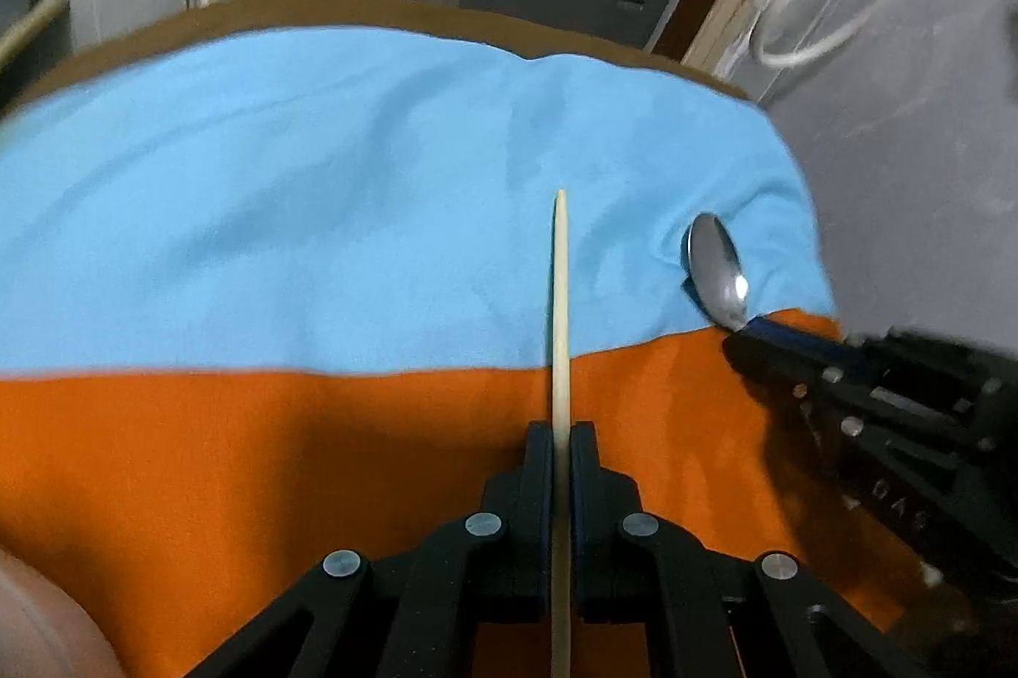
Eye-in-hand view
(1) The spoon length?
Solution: Approx. 4.9 cm
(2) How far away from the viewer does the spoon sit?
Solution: Approx. 16.8 cm
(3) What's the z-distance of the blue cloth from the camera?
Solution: Approx. 12.9 cm
